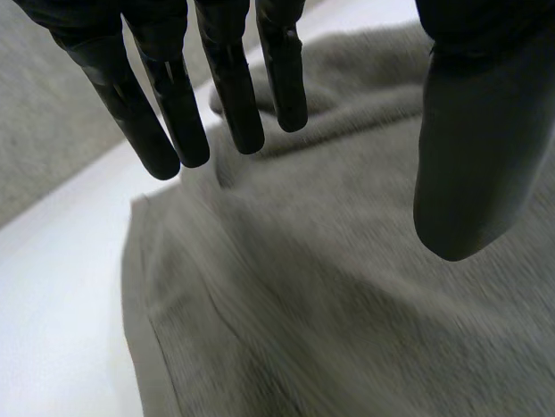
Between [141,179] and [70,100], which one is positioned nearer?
[141,179]

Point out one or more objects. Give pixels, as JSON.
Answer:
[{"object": "towel", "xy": [350, 288]}]

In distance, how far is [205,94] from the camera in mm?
684

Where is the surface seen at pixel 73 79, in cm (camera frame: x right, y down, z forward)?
(-35.8, -22.8, 61.2)

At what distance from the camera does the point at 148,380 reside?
0.670ft

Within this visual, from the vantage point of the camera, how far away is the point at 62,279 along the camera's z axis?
34.8 cm

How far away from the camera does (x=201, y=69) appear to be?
748 millimetres

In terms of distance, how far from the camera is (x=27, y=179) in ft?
1.991

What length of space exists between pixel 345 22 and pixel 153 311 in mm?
588

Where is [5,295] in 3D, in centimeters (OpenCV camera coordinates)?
(-29.7, 9.5, 38.0)

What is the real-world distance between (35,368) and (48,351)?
0.53 inches

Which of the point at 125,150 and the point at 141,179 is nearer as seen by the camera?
the point at 141,179

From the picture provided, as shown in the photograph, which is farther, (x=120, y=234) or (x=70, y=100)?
(x=70, y=100)

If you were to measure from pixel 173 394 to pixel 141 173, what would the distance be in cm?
35.6

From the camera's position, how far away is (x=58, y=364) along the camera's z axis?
0.254 meters

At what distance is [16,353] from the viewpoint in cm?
28.8

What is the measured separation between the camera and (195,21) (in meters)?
0.718

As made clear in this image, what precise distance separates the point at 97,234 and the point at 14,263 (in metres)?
0.142
